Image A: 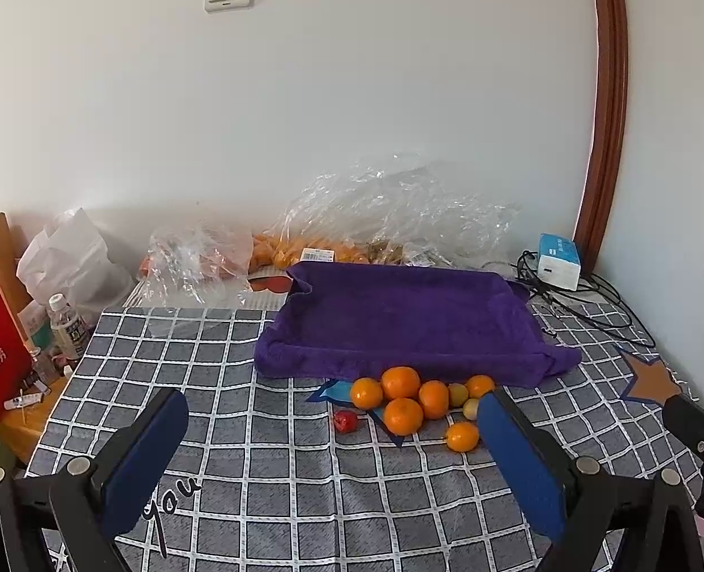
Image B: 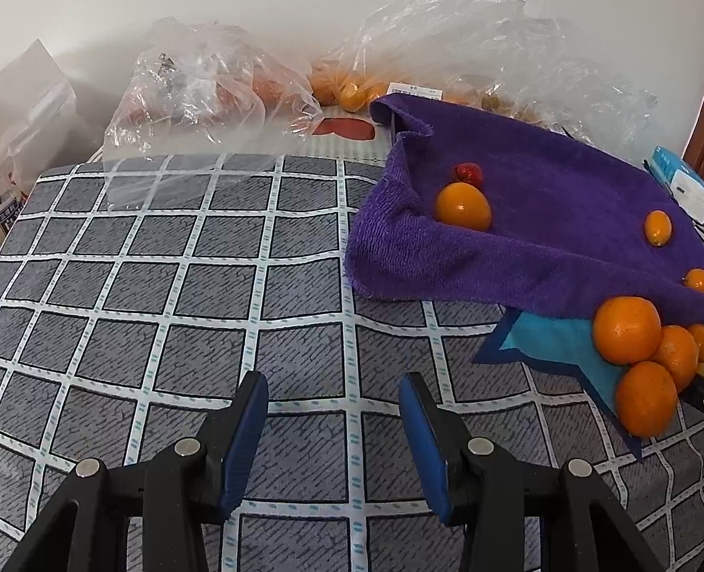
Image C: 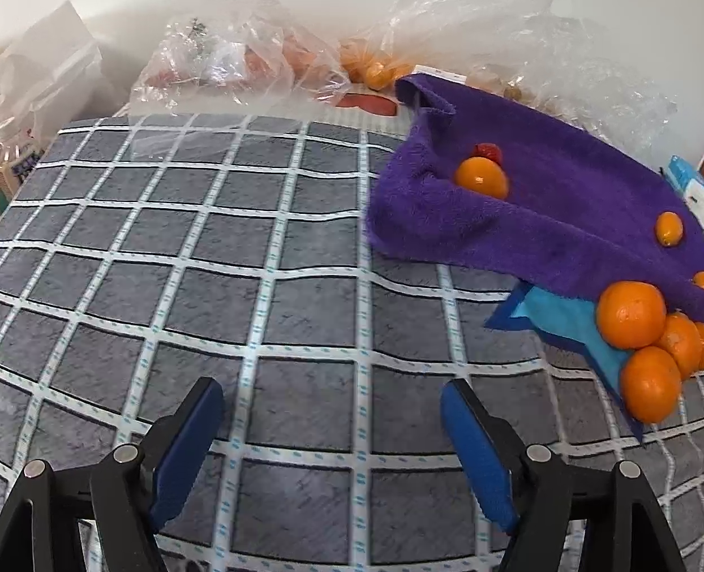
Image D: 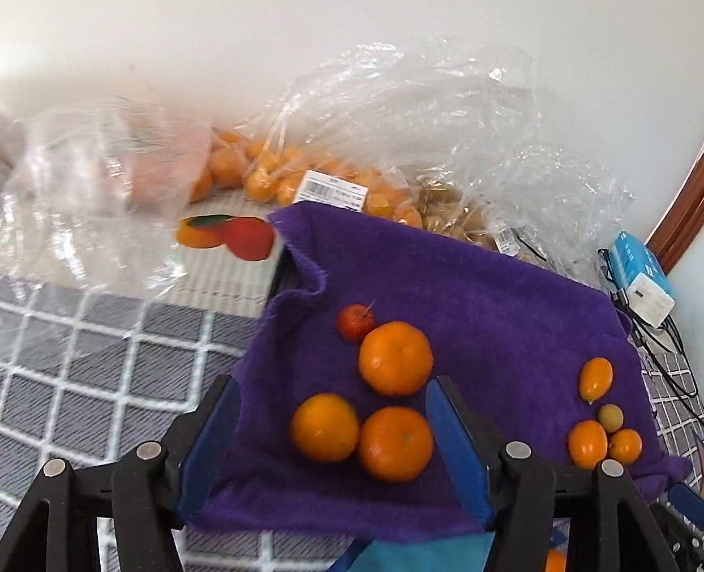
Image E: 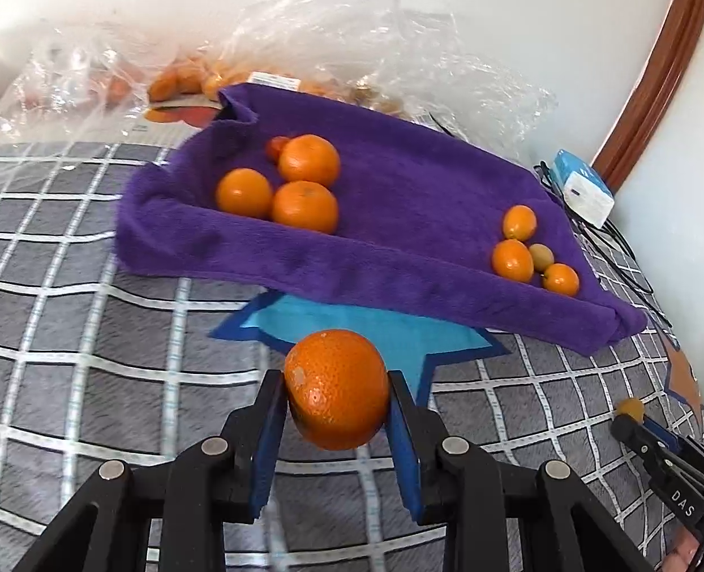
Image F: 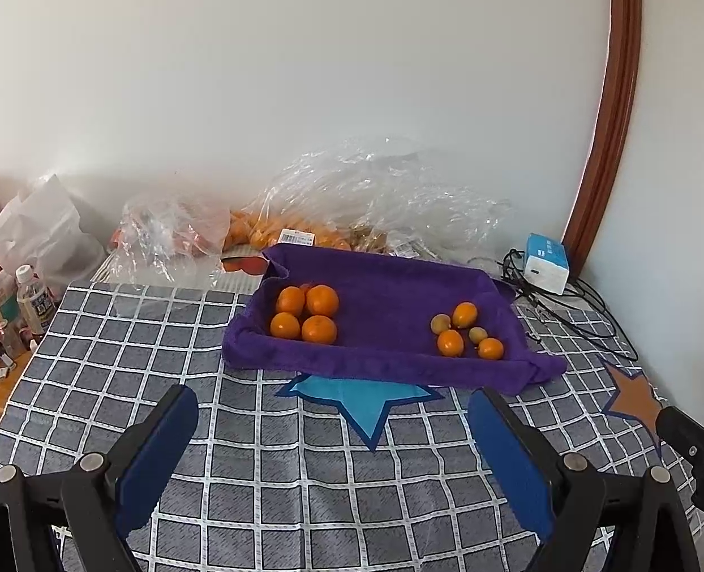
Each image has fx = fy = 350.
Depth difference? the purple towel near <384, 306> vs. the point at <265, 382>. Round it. It's 13 centimetres farther away.
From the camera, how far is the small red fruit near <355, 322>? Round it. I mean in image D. It's roughly 21 centimetres from the lens.
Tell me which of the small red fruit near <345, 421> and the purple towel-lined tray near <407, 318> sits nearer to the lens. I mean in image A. Should be the small red fruit.
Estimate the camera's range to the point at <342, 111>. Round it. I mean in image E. 30 centimetres.
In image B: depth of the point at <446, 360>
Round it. Approximately 15 centimetres.
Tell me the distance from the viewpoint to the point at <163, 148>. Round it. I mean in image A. I'd estimate 57 centimetres.
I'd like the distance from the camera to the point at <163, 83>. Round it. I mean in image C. I'd estimate 21 centimetres.
